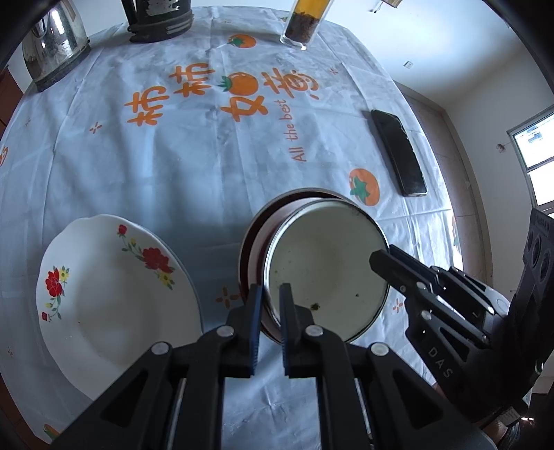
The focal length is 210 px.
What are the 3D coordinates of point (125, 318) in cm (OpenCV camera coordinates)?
(-13.3, 7.5, 14.9)

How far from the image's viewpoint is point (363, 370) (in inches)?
2.48

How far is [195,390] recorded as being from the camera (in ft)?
0.154

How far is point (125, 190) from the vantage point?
18.1 centimetres

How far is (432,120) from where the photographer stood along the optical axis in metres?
1.871

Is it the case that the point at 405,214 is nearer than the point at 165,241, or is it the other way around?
the point at 165,241

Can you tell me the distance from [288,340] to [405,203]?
0.293 metres

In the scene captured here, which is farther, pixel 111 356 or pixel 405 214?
pixel 405 214

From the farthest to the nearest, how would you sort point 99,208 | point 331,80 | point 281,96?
point 331,80 > point 281,96 > point 99,208

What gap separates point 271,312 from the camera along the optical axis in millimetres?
127

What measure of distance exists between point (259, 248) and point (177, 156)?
0.489 feet

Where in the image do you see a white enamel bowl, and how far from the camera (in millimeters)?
(325, 270), 175 millimeters

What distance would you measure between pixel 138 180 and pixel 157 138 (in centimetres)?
5.5

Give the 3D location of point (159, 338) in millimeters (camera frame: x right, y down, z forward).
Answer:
(-99, 90, 154)

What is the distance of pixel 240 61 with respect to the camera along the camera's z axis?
24.9 centimetres

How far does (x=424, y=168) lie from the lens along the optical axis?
0.306 m

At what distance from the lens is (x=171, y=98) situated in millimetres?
211

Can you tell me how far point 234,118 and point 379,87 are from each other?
345 millimetres

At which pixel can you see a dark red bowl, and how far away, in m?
(255, 239), 0.139 m
